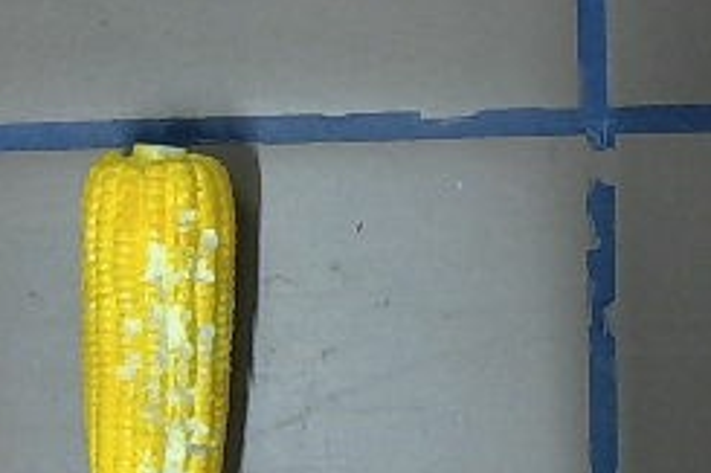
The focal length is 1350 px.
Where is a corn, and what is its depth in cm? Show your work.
Position in the image: (155, 207)
Endpoints: (85, 400), (227, 400)
Size in pixels = 227 - 85 = 142 px
True size ≈ 4.8 cm
Depth = focal length * true size / size in pixels = 1350 * 4.8 / 142 = 45.6 cm
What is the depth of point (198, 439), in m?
0.465
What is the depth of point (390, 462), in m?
0.503
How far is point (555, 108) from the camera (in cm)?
47.8
